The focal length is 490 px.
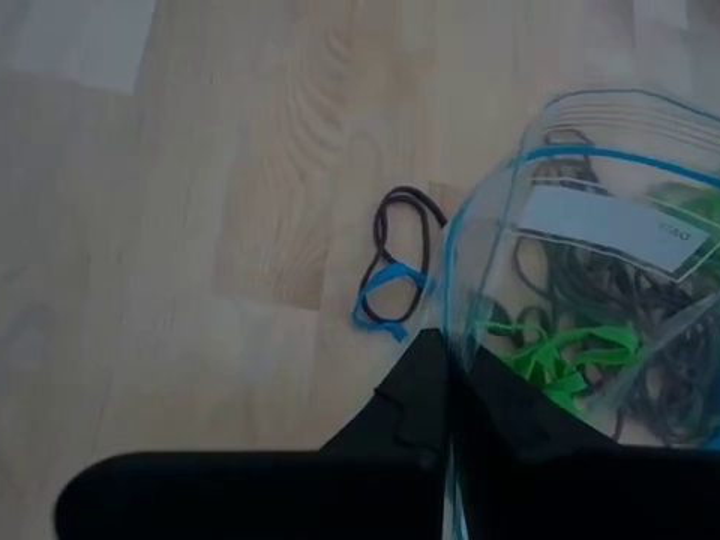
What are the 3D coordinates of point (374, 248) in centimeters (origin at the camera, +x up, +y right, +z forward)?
(0.9, 0.7, 21.0)

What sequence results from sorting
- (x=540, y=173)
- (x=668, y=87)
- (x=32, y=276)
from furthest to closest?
(x=668, y=87), (x=540, y=173), (x=32, y=276)

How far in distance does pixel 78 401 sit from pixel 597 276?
225 mm

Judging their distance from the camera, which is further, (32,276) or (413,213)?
(413,213)

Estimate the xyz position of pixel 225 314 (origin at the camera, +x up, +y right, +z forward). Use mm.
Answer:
(-17, -51, 189)

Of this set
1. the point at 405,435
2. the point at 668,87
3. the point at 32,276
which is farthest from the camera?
the point at 668,87

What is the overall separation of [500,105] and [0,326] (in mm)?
231

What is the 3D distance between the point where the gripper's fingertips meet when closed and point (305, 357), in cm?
9.5

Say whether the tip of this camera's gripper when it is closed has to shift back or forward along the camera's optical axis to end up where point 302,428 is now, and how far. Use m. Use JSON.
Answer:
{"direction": "forward", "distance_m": 0.078}

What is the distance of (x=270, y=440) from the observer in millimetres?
182

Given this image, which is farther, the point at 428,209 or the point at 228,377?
the point at 428,209

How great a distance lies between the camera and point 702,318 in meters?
0.236

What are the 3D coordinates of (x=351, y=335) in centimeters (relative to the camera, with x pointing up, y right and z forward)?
(-2.7, -0.3, 19.9)

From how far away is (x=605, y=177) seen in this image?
0.250 metres

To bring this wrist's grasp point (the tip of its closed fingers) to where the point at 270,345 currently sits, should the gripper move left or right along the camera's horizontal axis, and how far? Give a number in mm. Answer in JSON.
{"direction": "left", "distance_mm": 53}

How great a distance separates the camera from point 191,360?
0.183m

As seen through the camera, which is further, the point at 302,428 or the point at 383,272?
the point at 383,272

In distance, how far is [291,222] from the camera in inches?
8.04

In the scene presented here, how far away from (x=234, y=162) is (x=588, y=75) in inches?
7.97

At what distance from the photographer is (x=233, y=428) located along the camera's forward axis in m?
0.180

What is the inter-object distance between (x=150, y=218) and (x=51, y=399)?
0.233 feet

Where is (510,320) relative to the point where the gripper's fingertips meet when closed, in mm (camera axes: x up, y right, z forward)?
(-3, 49, 108)

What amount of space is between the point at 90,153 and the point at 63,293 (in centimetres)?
5.4

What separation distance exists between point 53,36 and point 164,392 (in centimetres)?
14.6

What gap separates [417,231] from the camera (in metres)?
0.217

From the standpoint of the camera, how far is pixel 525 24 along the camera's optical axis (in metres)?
0.264

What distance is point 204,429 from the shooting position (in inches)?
7.01
